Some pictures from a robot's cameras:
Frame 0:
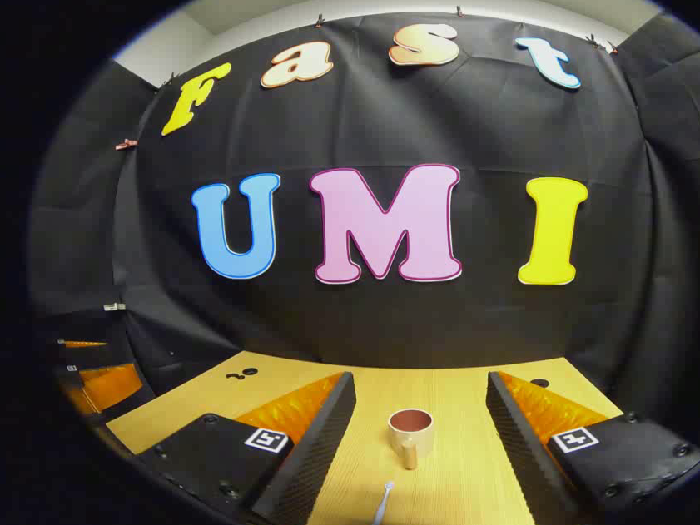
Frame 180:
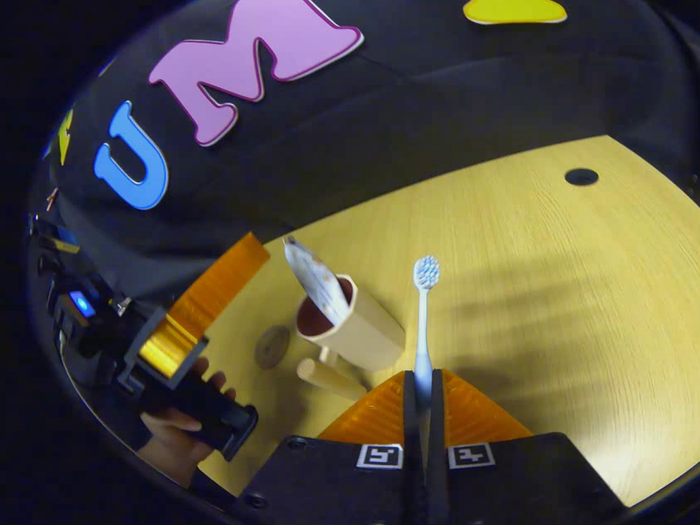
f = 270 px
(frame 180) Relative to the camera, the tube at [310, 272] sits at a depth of 0.249 m.
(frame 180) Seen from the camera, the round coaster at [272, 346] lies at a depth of 0.416 m.
